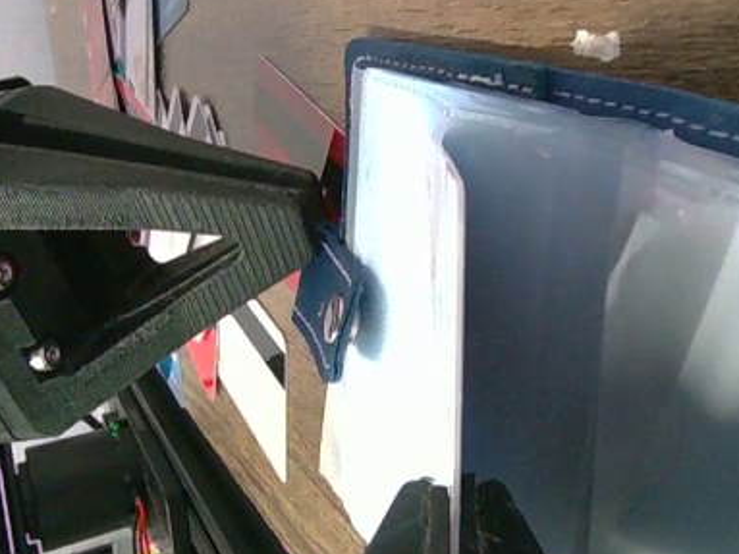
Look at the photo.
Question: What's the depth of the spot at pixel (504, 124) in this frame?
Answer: About 10.3 cm.

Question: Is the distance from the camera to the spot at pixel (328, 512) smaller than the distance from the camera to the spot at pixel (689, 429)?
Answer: Nope.

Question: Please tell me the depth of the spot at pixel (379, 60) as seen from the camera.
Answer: The camera is 13.7 cm from the spot at pixel (379, 60).

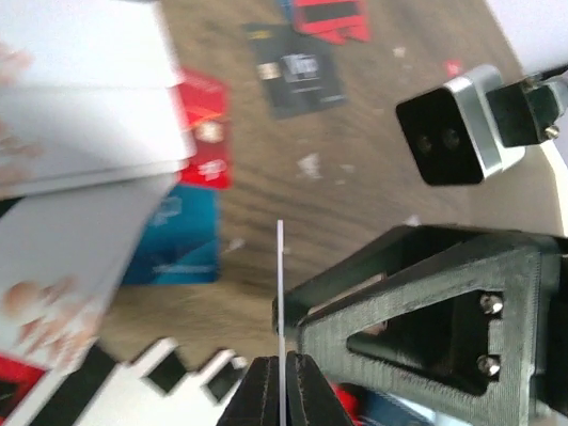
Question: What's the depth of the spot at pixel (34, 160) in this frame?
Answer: About 13.4 cm.

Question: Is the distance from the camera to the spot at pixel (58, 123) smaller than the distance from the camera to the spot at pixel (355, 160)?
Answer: Yep.

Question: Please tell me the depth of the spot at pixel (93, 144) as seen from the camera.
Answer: The camera is 14.9 cm from the spot at pixel (93, 144).

